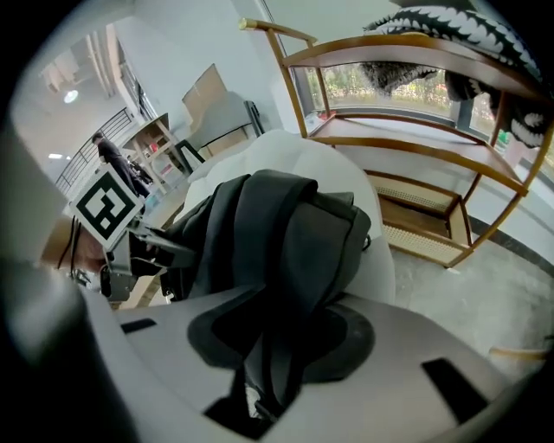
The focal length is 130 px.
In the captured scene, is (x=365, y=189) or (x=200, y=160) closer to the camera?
(x=365, y=189)

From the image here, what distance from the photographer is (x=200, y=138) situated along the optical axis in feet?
2.280

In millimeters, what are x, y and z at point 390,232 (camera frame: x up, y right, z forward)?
(-43, 415, 408)

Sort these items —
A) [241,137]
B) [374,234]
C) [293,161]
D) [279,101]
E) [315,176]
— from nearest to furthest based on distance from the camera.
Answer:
[374,234] < [315,176] < [293,161] < [279,101] < [241,137]

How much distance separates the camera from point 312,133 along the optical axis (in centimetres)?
36.4

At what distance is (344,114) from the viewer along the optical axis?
1.402ft

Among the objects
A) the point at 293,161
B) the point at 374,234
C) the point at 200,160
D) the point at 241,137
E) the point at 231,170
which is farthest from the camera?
the point at 241,137

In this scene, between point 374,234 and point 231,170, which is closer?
point 374,234

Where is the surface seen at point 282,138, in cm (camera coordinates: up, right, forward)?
(25.2, 0.5, 36.1)

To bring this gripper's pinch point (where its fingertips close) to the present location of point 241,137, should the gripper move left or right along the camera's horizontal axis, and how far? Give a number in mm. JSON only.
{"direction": "left", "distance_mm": 288}

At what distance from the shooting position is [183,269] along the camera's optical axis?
15.2cm

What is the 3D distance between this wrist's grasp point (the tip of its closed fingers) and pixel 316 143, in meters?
0.335

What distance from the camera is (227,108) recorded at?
2.144 ft

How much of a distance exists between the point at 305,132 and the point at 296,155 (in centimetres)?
9.8

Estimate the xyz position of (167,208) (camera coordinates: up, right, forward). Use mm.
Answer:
(126, -1186, 1108)

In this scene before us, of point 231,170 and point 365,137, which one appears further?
point 231,170

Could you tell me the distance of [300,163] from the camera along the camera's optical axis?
0.319m

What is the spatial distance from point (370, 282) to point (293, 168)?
31.4cm

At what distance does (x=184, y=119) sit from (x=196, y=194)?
132.6cm

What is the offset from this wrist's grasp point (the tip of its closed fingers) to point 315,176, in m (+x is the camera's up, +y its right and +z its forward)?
(0.156, 0.087, 0.183)

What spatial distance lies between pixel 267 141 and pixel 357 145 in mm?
275

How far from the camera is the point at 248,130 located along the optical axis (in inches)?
32.31

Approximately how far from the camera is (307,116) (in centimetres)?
70.2

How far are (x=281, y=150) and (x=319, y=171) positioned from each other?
5.92 inches

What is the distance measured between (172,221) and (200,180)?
0.811 metres

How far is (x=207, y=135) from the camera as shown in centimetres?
71.7
